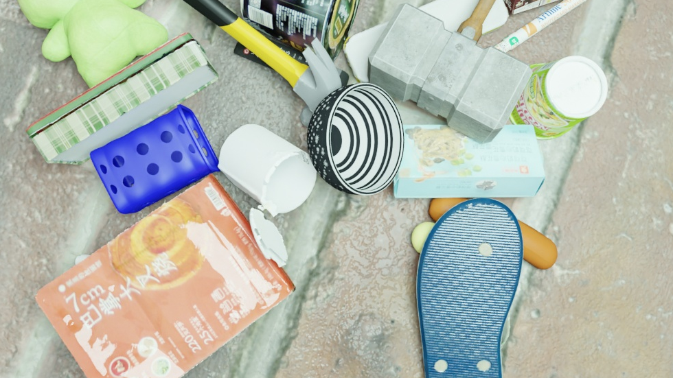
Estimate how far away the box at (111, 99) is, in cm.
71.9
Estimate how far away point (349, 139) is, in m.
0.660
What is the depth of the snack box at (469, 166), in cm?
74.7
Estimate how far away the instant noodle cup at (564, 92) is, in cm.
74.5
